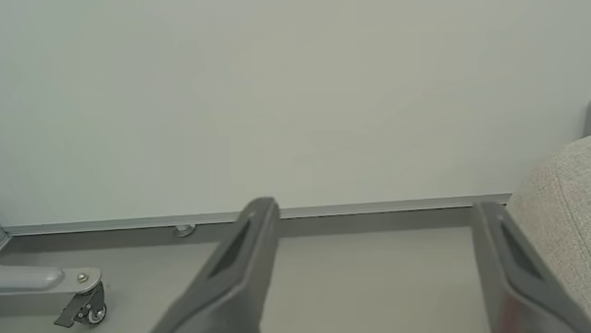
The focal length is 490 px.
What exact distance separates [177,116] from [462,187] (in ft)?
1.392

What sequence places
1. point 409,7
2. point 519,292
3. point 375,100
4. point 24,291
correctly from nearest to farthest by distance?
point 519,292, point 409,7, point 375,100, point 24,291

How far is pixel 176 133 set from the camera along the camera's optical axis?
2.346 ft

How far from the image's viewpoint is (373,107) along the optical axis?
2.131ft

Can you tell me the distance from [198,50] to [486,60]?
367mm

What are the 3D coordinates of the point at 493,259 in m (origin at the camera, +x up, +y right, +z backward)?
(-0.018, 0.037, -0.087)

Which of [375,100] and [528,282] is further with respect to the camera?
[375,100]

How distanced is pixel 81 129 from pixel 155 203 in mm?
153

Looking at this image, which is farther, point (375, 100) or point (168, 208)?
point (168, 208)

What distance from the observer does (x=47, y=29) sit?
647 mm

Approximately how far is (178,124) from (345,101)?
238mm

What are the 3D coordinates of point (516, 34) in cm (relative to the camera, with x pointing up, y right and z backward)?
(16.3, 27.1, -56.8)

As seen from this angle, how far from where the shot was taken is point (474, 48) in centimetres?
58.5

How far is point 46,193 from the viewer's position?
0.810 metres

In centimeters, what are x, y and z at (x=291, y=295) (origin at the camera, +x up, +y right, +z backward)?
(-19.2, -0.5, -72.1)

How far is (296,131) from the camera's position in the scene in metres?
0.687

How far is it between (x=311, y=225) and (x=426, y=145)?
264mm

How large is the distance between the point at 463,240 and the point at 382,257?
0.425ft

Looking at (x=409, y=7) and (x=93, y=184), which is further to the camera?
(x=93, y=184)

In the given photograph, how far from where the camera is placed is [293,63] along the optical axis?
2.068ft

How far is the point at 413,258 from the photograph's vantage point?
72.9 centimetres

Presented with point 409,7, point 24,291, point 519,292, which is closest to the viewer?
point 519,292

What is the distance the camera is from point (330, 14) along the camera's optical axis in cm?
58.7
